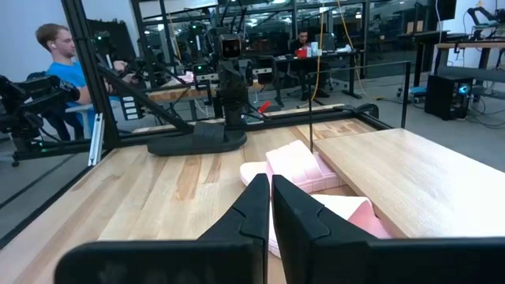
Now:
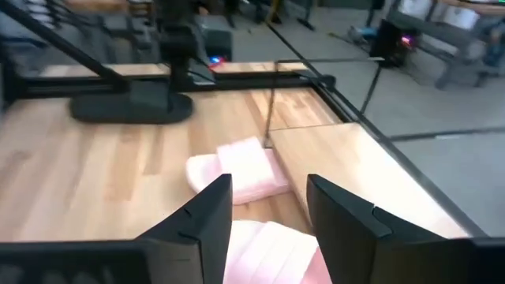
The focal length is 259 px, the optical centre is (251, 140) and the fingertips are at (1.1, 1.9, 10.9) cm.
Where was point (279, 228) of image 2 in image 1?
[323, 197]
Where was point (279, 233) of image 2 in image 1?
[324, 200]
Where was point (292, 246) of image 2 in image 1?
[335, 205]
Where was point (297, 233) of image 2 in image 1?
[340, 197]
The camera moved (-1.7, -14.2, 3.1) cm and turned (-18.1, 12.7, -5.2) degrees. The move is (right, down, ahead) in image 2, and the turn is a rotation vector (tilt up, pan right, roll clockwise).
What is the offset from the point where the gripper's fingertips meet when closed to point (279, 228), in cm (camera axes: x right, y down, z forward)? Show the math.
In image 1: (323, 197)
Lens distortion: small
With the camera's turn undone = (323, 197) rotated by (18.1, -12.7, 5.2) degrees = (261, 117)
Parallax in y = 117 - 228 = -111 px
Pixels from centre = 117 - 140 = -23 px
Depth = (focal length × move down - pixels from centre × move ahead) / parallax = (259 × (-14.2) - (-23) × 3.1) / (-111) = (-3677.8 - (-71.3)) / (-111) = -3606.5 / (-111) = 32.5 cm
Right of the camera = (x - centre x) × depth / focal length = (279 - 251) × 32.5 / 259 = 3.5 cm
Down from the camera = (y - centre y) × depth / focal length = (228 - 140) × 32.5 / 259 = 11.0 cm
From the fingertips = (right, down, depth) - fingertips = (3.5, 11.0, 32.5) - (1.1, 1.9, 10.9) = (2.4, 9.1, 21.6) cm
If I closed now, would that point be between the fingertips? no
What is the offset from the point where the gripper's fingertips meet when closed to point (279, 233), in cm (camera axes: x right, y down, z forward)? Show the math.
In image 1: (324, 200)
Lens distortion: small
With the camera's turn undone = (324, 200) rotated by (18.1, -12.7, 5.2) degrees = (262, 120)
Parallax in y = 120 - 233 = -113 px
Pixels from centre = 120 - 140 = -20 px
Depth = (focal length × move down - pixels from centre × move ahead) / parallax = (259 × (-14.2) - (-20) × 3.1) / (-113) = (-3677.8 - (-62)) / (-113) = -3615.8 / (-113) = 32.0 cm
Right of the camera = (x - centre x) × depth / focal length = (279 - 251) × 32.0 / 259 = 3.5 cm
Down from the camera = (y - centre y) × depth / focal length = (233 - 140) × 32.0 / 259 = 11.5 cm
From the fingertips = (right, down, depth) - fingertips = (3.5, 11.5, 32.0) - (1.1, 1.9, 10.9) = (2.4, 9.6, 21.1) cm
If I closed now, would that point be between the fingertips? no
